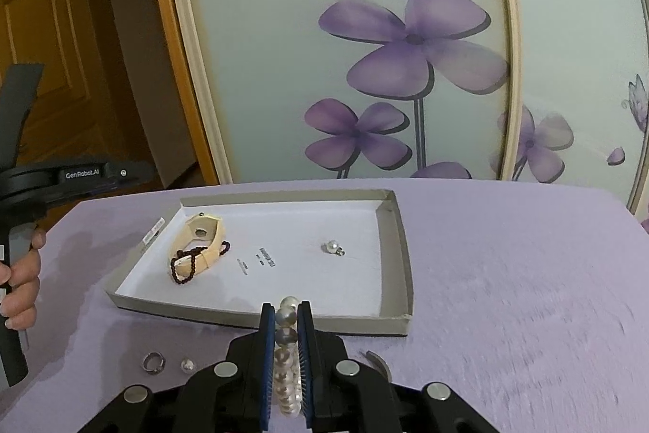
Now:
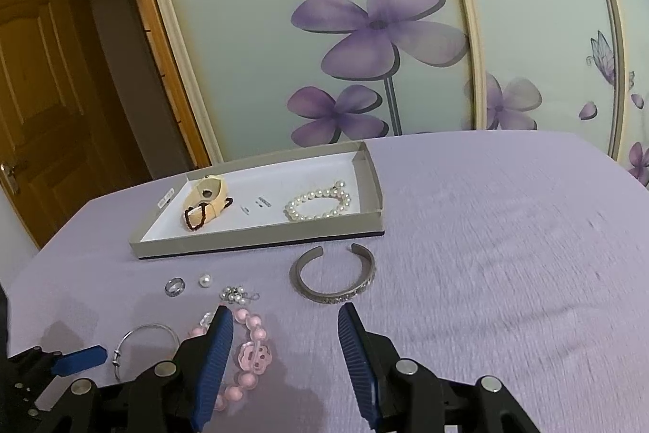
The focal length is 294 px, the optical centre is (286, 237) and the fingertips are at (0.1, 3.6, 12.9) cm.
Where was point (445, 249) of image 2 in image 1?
[473, 367]
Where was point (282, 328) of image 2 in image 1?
out of view
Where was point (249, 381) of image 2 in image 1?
out of view
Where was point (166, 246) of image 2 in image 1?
[146, 306]
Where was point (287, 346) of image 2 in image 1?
out of view
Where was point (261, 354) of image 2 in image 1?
out of view
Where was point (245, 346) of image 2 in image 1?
out of view
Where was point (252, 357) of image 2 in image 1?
out of view
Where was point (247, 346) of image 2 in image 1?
out of view
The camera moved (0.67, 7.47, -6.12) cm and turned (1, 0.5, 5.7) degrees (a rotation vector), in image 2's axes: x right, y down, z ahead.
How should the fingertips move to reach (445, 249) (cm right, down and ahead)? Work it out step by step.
Same point in image 1: (473, 367)
Lens distortion: too large to triangulate
Depth by eye: about 23.3 cm
Right of the camera: about 14.1 cm
Down from the camera: about 1.0 cm
From the fingertips = (right, down, depth) - fingertips = (14.1, 1.0, 23.3) - (0.1, 3.6, 12.9) = (14.0, -2.6, 10.4) cm
Between the fingers? no
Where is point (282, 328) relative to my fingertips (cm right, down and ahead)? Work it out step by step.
Same point in image 1: out of view, so can't triangulate
Depth by eye: about 21.2 cm
Right of the camera: about -0.3 cm
Down from the camera: about 6.8 cm
From the fingertips = (right, down, depth) - fingertips = (-0.3, 6.8, 21.2) - (0.1, 3.6, 12.9) = (-0.4, 3.2, 8.3) cm
Between the fingers? no
